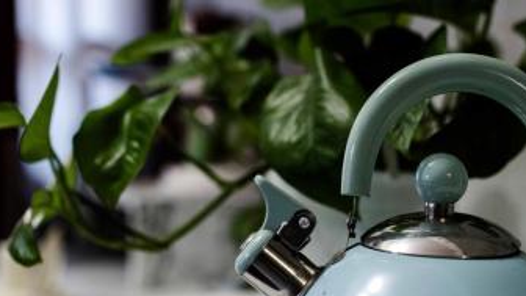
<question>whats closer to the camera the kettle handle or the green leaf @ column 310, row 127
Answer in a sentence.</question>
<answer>Between the kettle handle and the green leaf @ column 310, row 127, the one more in the foreground is the kettle handle.</answer>
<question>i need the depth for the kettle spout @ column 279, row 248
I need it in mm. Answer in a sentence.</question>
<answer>Measured from the camera, the kettle spout @ column 279, row 248 is 694 millimeters away.</answer>
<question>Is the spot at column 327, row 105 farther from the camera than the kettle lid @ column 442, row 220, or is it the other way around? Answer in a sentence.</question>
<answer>Of the spot at column 327, row 105 and the kettle lid @ column 442, row 220, the one sitting further away is the spot at column 327, row 105.</answer>
